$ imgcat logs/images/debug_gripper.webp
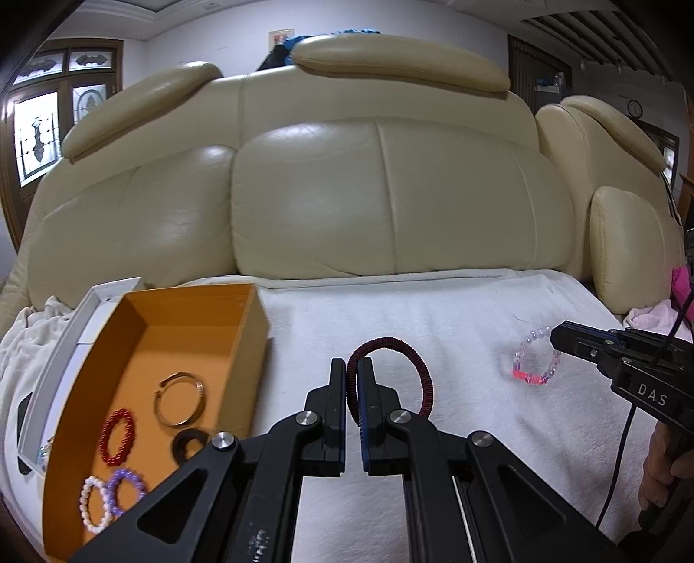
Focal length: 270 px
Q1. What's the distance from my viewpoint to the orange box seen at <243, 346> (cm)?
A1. 20.8 cm

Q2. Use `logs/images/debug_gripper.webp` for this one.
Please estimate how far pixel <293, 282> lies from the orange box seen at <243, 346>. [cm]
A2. 18.2 cm

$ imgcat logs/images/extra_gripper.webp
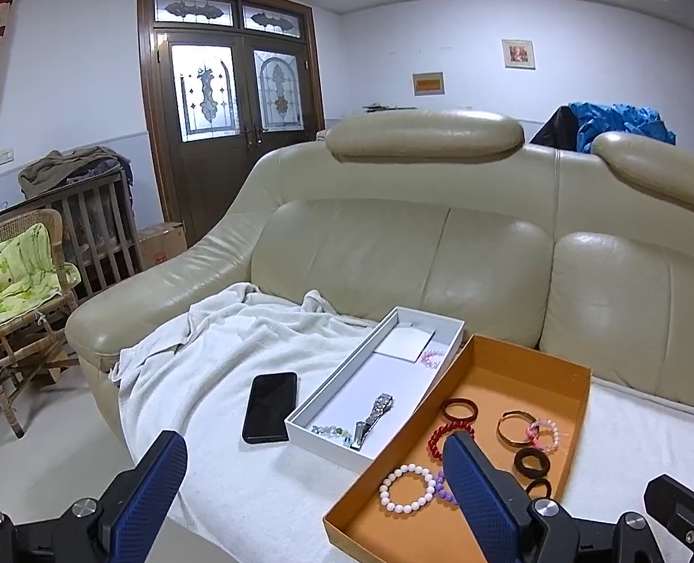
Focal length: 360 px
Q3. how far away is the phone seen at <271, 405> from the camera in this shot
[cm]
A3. 49.0 cm

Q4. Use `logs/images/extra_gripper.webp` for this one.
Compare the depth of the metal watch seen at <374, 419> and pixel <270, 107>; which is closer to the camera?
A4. the metal watch seen at <374, 419>

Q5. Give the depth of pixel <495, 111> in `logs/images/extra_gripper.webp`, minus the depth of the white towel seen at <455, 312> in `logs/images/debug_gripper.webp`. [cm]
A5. 310.6 cm

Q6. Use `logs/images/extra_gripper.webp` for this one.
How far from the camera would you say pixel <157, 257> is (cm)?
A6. 219.9 cm

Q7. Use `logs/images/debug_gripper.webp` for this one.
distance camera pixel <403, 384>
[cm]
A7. 23.6 cm

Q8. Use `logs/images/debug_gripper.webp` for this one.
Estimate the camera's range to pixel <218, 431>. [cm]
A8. 14.8 cm

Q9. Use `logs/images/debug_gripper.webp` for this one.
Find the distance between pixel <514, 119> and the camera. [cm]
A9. 45.5 cm

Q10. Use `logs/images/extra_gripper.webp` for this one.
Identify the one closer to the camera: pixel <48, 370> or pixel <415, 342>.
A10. pixel <415, 342>

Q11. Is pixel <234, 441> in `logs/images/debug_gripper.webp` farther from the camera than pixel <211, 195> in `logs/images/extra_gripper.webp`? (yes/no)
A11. no

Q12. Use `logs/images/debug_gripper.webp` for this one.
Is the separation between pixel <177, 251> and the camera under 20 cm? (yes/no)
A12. no

